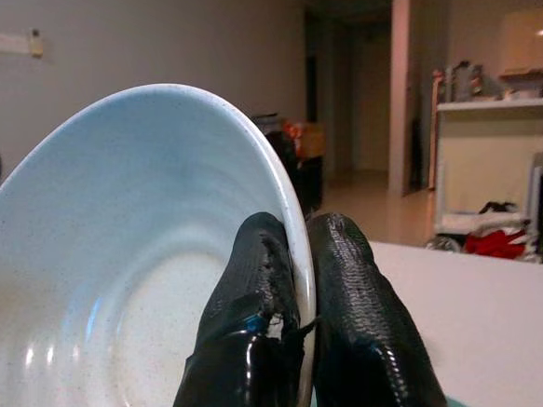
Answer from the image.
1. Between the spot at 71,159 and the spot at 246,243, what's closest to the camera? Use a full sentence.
Between the spot at 71,159 and the spot at 246,243, the lens is nearest to the spot at 246,243.
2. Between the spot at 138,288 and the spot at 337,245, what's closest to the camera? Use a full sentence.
Between the spot at 138,288 and the spot at 337,245, the lens is nearest to the spot at 337,245.
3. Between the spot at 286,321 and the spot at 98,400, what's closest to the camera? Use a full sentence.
Between the spot at 286,321 and the spot at 98,400, the lens is nearest to the spot at 286,321.
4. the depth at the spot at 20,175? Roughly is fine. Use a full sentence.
The distance between the lens and the spot at 20,175 is 15 cm.
